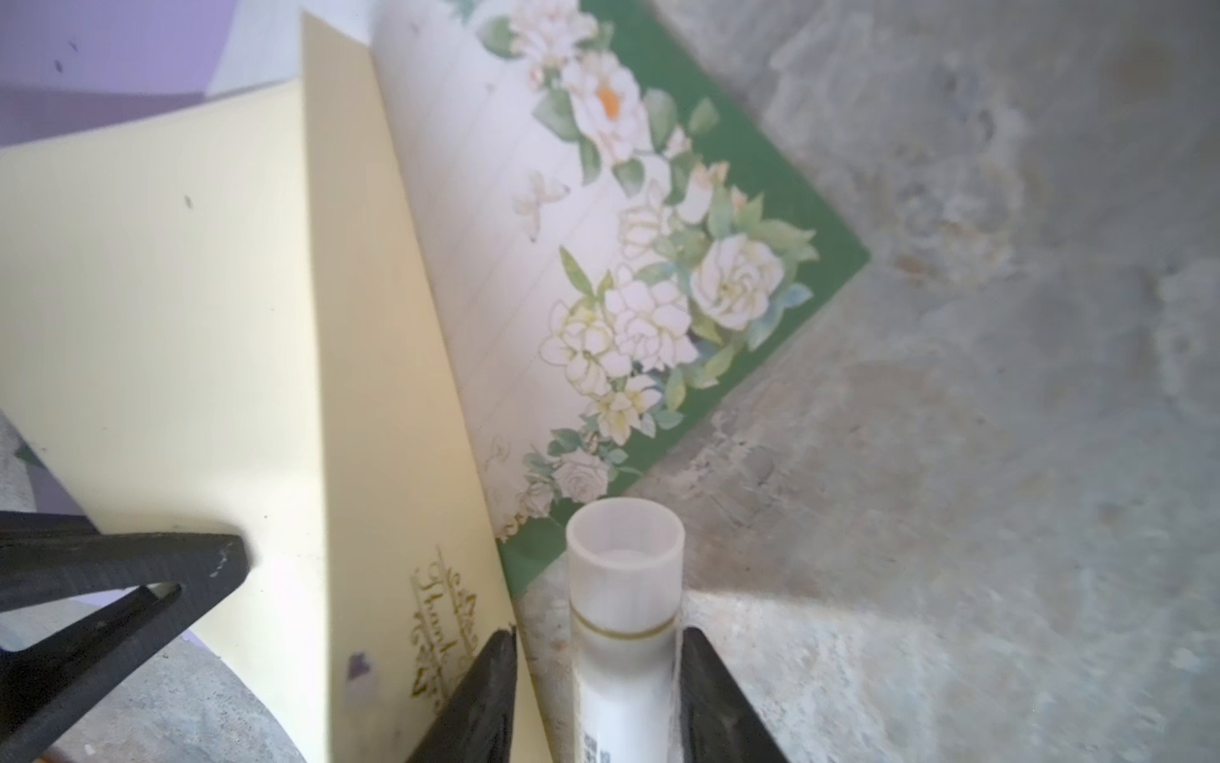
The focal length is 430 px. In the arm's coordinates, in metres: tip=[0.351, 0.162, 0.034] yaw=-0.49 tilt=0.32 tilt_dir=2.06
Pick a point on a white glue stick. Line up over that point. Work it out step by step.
White glue stick: at (633, 639)
Spot straight below the gripper: (584, 656)
Offset right in the image ≈ 0.012 m
Offset up in the image ≈ 0.010 m
Image right, in the arm's axes = (cos(yaw), sin(yaw)) = (cos(-0.49), sin(-0.49)) = (0.882, -0.471)
Image up, in the arm's axes = (-sin(yaw), cos(yaw)) = (0.471, 0.882)
Move = offset right × image right + offset up × image up = 0.012 × (0.882, -0.471) + 0.010 × (0.471, 0.882) = (0.015, 0.003) m
New position = tip + move = (0.351, 0.162) + (0.015, 0.003) = (0.366, 0.165) m
Length of the move = √(0.015² + 0.003²) = 0.015 m
Lined up before moving (within 0.02 m)? 0.015 < 0.02, so yes
